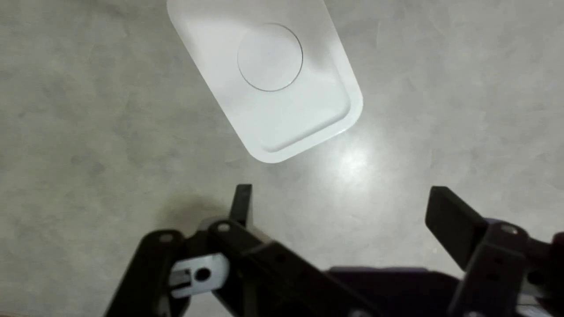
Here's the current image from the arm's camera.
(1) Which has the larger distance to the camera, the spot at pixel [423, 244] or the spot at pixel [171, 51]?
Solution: the spot at pixel [423, 244]
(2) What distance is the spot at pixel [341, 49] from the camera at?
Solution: roughly 39.6cm
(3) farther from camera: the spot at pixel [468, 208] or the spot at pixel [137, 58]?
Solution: the spot at pixel [137, 58]
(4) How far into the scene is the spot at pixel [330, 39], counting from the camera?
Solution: roughly 39.4cm
